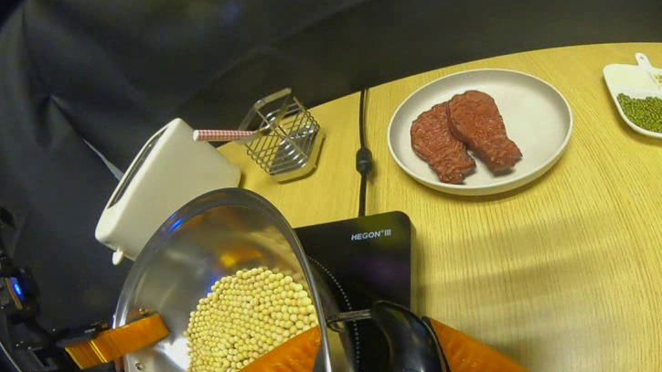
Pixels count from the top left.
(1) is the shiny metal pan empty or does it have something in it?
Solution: it has a pile of pale yellow beans in it.
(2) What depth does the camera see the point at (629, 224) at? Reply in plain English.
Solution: From the lens, the point at (629, 224) is about 142 millimeters away.
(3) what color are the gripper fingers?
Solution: they're orange
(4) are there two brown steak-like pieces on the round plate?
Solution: yes, two brown steak-like pieces are on the plate.
